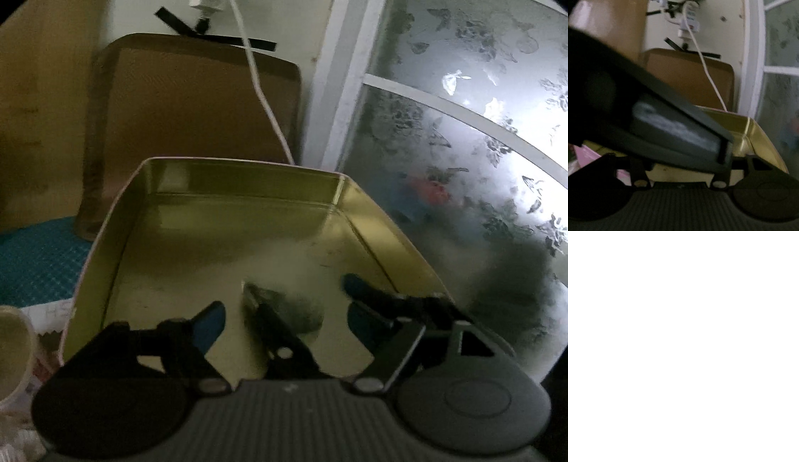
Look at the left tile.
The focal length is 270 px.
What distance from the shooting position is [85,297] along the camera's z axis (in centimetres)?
13.4

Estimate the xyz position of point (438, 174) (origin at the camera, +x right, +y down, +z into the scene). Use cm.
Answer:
(22.8, -10.3, 34.8)

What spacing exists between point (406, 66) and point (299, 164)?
28.8cm

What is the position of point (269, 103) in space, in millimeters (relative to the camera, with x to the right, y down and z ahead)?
(-32, -221, 384)

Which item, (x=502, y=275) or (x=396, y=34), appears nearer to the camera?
(x=502, y=275)

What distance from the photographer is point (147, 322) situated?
0.605 feet

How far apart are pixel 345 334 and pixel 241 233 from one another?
16.7 cm

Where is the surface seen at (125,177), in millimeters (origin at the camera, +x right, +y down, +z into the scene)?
(-240, -94, 327)

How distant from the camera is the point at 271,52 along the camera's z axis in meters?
0.364

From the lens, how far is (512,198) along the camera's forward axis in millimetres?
260

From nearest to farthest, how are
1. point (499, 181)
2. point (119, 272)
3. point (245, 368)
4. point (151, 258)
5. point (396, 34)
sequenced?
point (245, 368) < point (119, 272) < point (151, 258) < point (499, 181) < point (396, 34)

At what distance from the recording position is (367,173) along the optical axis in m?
0.461

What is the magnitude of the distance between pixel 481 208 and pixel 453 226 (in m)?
0.056

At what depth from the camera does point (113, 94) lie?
0.828 feet

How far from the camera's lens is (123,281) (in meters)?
0.207

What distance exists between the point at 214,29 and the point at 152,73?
0.379 feet

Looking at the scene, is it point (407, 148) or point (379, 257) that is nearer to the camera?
point (379, 257)

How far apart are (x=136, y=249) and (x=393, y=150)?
1.329ft

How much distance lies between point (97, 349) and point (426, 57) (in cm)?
48.6

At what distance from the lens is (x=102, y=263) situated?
17.3 centimetres

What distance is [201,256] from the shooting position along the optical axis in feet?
0.869

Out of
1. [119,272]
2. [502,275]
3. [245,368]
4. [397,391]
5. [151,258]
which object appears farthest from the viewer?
[502,275]

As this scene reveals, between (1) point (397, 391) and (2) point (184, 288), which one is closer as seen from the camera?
(1) point (397, 391)
